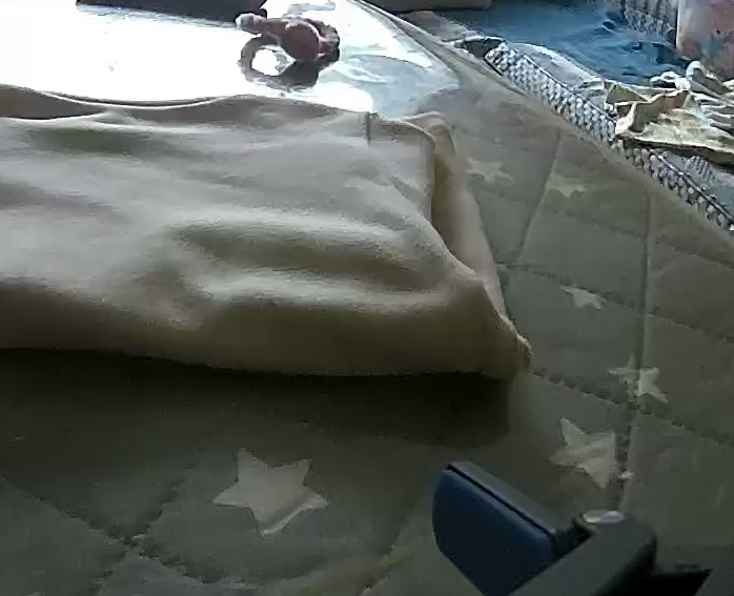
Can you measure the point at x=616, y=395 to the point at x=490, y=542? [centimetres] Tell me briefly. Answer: Looks like 13.9 centimetres.
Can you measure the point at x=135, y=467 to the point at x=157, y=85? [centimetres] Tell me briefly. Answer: Looks like 28.8 centimetres.
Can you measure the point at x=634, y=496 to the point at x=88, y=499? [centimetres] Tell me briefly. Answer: Looks like 14.5 centimetres.
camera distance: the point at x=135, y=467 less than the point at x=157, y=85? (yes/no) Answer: Yes
